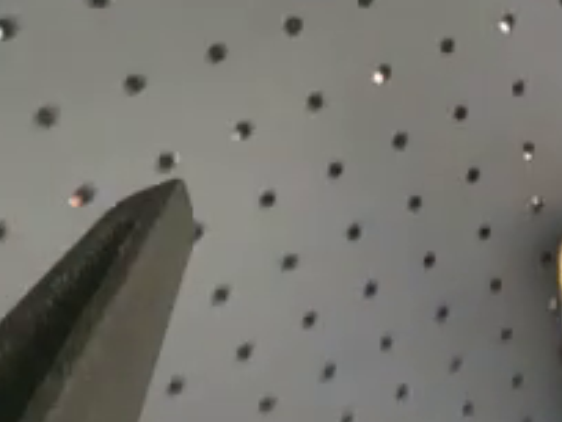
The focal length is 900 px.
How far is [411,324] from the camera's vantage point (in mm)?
336

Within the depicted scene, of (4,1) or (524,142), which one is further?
(524,142)

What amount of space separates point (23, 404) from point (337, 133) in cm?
21.3

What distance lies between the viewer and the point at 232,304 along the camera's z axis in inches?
12.07

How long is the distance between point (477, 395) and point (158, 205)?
0.265m

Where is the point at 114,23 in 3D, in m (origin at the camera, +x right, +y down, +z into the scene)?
(-0.044, -0.051, 0.265)

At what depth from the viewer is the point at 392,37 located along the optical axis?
0.296 meters

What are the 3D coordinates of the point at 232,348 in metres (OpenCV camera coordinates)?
(-0.015, 0.047, 0.312)

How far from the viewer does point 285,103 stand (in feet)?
0.953

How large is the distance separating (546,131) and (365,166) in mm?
75

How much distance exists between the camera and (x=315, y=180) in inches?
11.90

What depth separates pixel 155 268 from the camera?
0.391 ft

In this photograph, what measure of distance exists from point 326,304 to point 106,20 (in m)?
0.119

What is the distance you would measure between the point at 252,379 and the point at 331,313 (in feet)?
0.117

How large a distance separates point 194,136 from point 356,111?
0.176 feet

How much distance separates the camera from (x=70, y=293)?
0.108 m

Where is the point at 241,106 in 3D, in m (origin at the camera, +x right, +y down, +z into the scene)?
(-0.011, -0.031, 0.285)

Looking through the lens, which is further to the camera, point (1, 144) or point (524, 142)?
point (524, 142)

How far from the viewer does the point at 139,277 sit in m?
0.114

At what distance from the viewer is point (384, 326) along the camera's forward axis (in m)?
0.331
